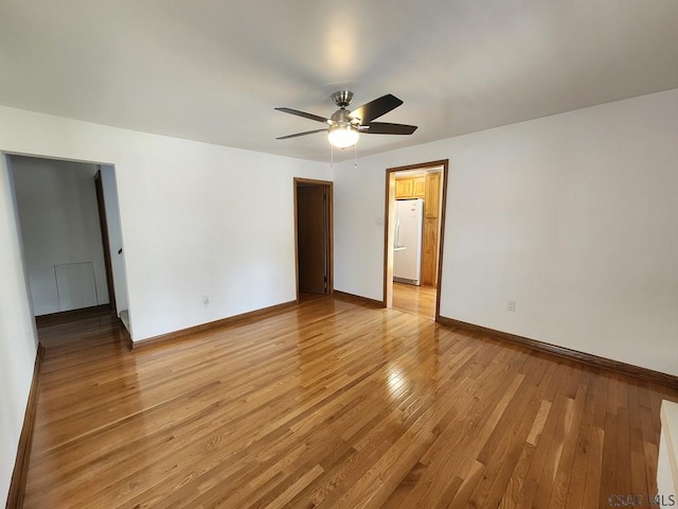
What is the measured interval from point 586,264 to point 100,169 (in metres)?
5.47

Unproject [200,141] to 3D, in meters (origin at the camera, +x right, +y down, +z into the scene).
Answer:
(-1.65, -1.35, 3.24)

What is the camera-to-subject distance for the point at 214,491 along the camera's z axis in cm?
140

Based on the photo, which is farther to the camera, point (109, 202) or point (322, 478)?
point (109, 202)

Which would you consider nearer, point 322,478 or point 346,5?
point 346,5

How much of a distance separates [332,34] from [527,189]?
2505 mm

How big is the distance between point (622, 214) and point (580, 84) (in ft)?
3.94

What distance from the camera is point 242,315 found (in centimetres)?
382

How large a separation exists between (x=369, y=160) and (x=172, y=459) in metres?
4.01

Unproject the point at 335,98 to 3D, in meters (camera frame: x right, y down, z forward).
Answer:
(-0.03, -1.18, 2.05)

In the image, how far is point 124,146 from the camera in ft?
9.04

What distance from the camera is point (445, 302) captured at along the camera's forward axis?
11.8ft

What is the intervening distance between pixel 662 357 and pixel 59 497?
4.22 metres

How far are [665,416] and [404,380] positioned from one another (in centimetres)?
148

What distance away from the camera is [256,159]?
12.4ft

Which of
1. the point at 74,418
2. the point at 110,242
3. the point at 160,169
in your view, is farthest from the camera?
the point at 110,242

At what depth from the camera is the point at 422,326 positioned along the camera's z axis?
3547 mm

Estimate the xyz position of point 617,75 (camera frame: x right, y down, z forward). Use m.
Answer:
(1.92, -1.23, 1.88)

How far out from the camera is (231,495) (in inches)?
54.2

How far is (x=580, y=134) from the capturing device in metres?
2.49

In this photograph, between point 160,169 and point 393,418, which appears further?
point 160,169

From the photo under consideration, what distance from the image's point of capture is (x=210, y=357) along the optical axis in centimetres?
277

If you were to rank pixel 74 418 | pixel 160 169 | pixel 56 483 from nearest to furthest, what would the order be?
pixel 56 483 < pixel 74 418 < pixel 160 169
